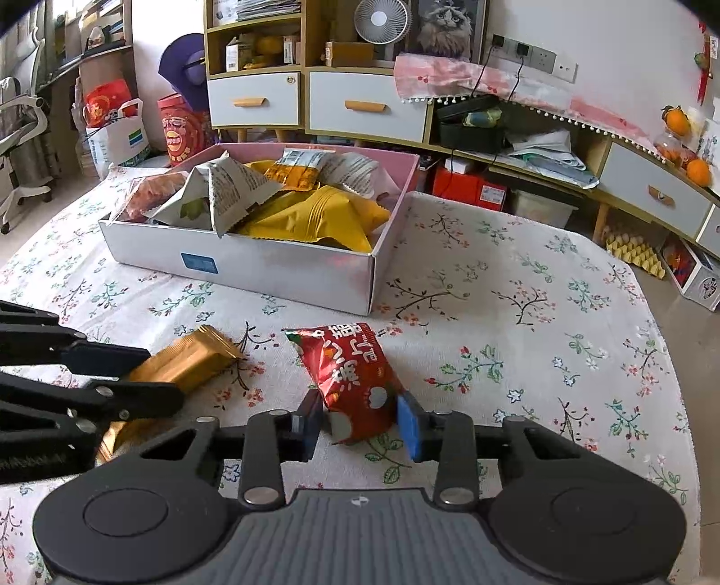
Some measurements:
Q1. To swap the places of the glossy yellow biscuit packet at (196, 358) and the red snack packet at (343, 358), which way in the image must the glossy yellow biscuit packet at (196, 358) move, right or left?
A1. right

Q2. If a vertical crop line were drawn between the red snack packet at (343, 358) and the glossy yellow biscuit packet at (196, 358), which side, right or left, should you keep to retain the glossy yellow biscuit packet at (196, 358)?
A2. left

